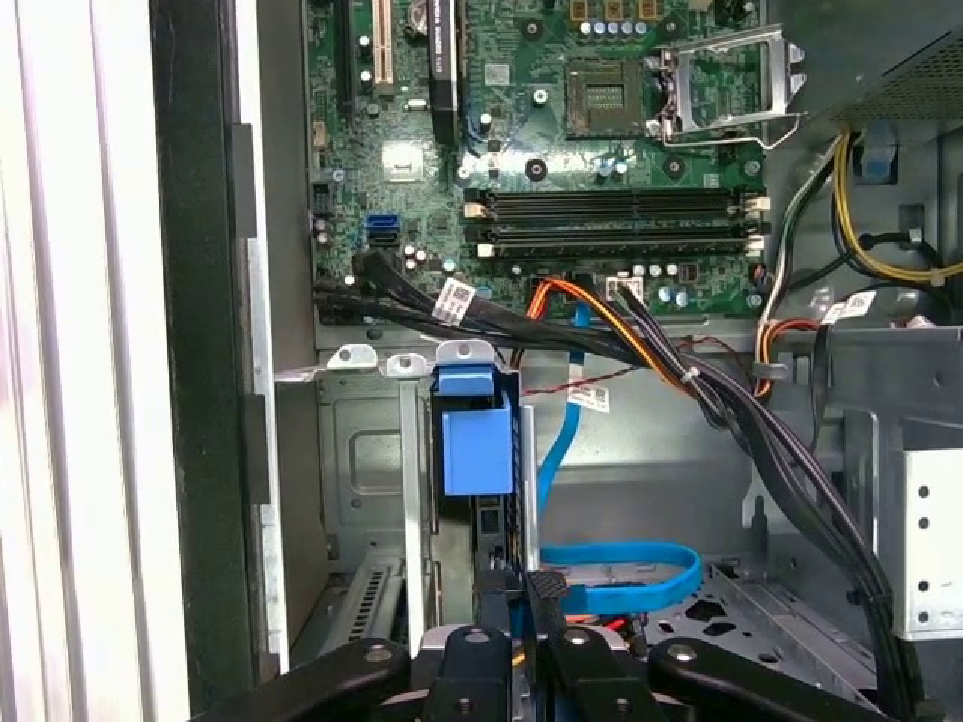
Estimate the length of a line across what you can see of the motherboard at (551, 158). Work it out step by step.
True span ≈ 24.7 cm
Edges: (310, 158), (763, 158)
Span in pixels = 763 - 310 = 453 px
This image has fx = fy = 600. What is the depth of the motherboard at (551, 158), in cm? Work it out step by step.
Distance from the camera = focal length × true span / span in pixels = 600 × 24.7 / 453 = 32.7 cm
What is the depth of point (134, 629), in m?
0.345
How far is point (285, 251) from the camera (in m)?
0.260
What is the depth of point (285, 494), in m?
0.251
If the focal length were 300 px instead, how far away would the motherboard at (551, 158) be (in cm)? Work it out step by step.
Distance from the camera = focal length × true span / span in pixels = 300 × 24.7 / 453 = 16.4 cm
